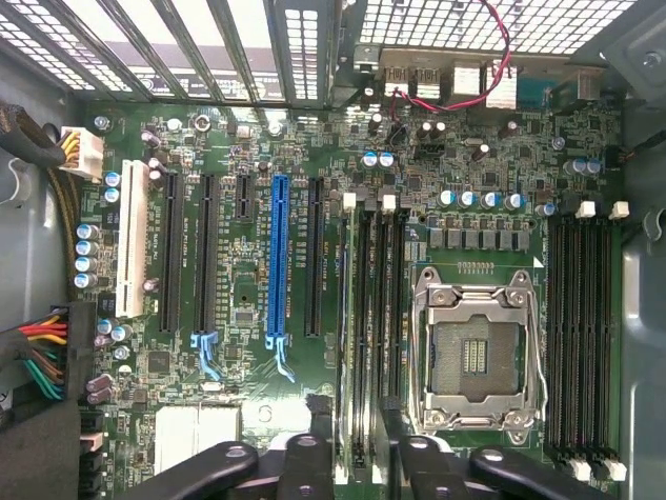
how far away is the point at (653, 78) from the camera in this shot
approx. 194 mm

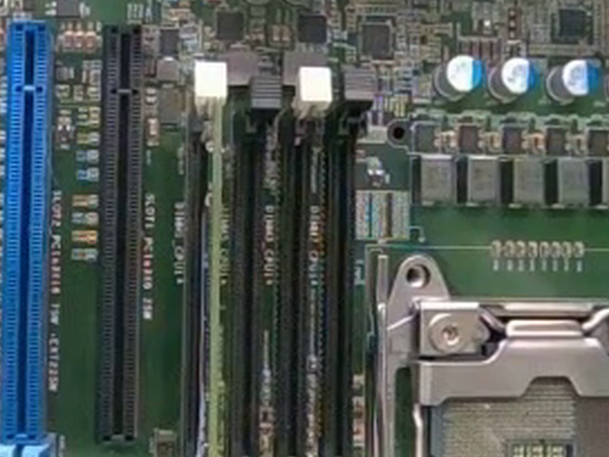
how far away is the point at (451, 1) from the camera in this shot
approx. 211 mm

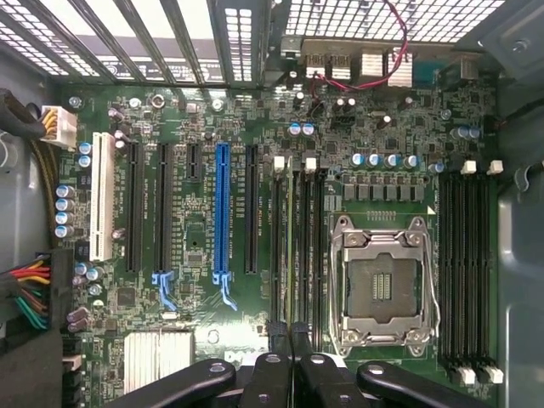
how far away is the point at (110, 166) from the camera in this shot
approx. 229 mm

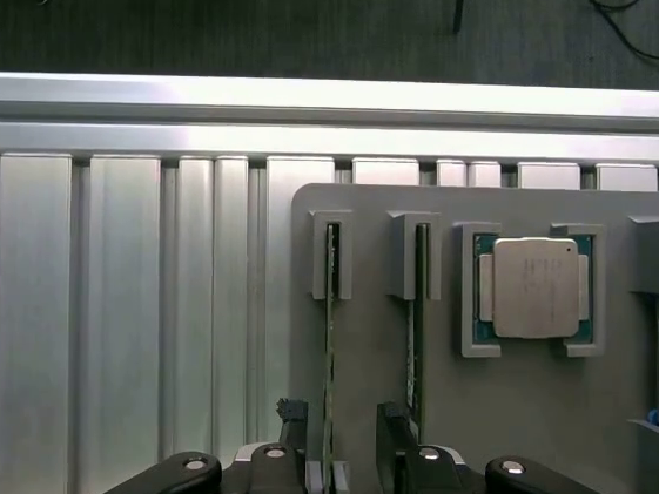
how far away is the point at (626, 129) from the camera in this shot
approx. 233 mm

